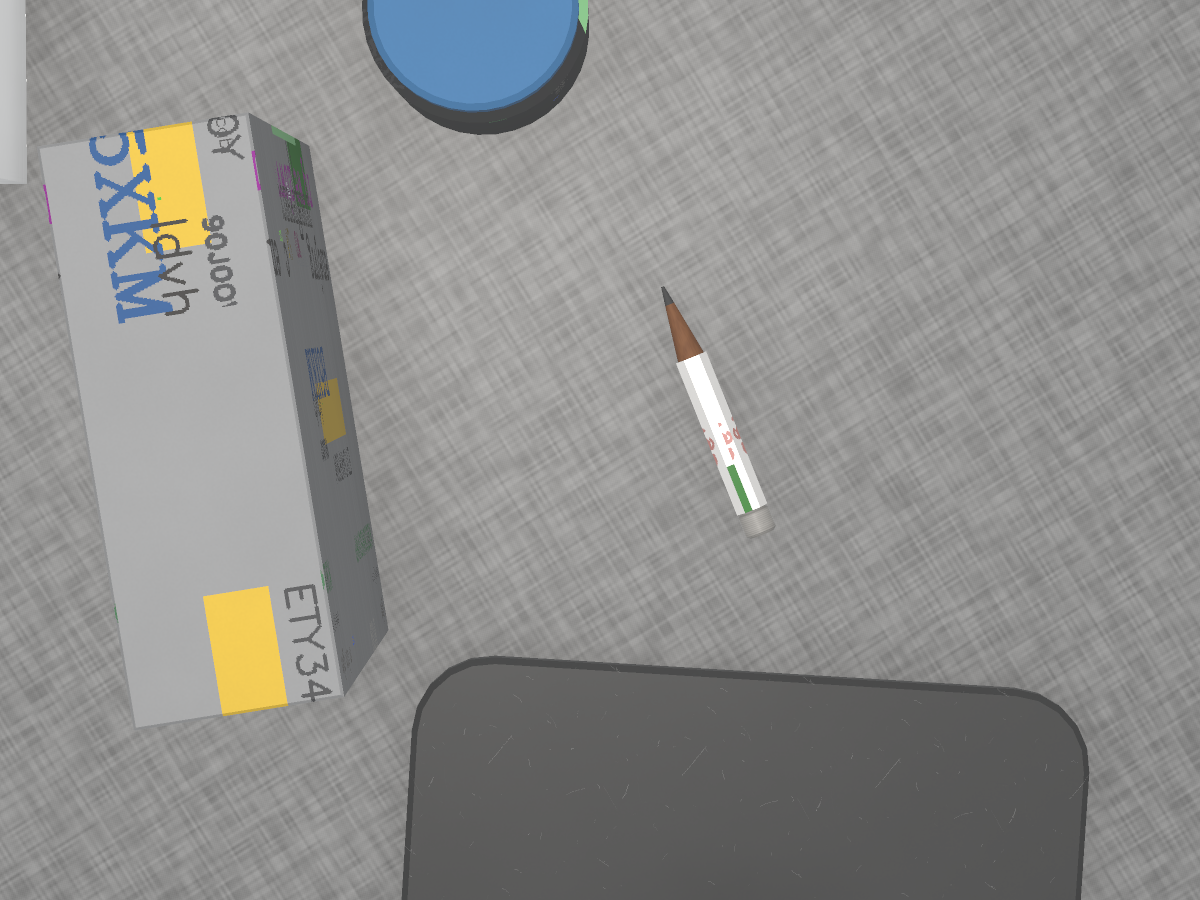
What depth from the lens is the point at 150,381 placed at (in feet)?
3.337

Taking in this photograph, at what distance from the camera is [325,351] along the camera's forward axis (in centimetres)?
115.3

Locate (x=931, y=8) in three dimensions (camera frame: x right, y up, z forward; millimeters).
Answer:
(107, 143, 1225)

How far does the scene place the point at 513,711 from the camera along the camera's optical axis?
48.18 inches

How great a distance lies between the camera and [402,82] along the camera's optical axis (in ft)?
3.681

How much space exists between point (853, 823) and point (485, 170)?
9.56 inches

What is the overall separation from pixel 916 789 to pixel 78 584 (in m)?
0.280

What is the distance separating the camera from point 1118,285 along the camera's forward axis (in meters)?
1.228

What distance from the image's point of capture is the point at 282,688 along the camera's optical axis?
102.0 centimetres

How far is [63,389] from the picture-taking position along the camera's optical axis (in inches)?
48.43

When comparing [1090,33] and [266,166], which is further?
[1090,33]

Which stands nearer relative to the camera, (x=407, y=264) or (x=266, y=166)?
(x=266, y=166)

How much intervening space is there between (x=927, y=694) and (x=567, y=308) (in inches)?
6.73

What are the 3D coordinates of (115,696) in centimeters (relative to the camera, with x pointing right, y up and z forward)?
(-15.8, -8.0, 123.4)

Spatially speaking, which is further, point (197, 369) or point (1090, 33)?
point (1090, 33)

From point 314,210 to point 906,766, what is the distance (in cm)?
26.2

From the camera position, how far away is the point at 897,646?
4.045 ft

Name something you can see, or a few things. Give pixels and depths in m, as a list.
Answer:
- box (215, 416): 1.017 m
